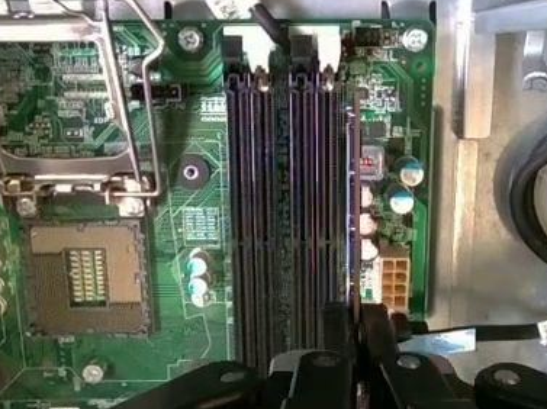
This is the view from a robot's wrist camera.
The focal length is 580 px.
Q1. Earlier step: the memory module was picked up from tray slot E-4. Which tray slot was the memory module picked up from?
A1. The memory module was picked up from tray slot E-4.

Q2. Does the CPU socket at 80,274 measure wider than 7 cm across?
A2. no

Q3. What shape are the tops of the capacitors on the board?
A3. Round

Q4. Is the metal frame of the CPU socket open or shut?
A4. The metal frame is open, swung up away from the socket.

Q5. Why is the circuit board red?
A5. It isn't red; it's green.

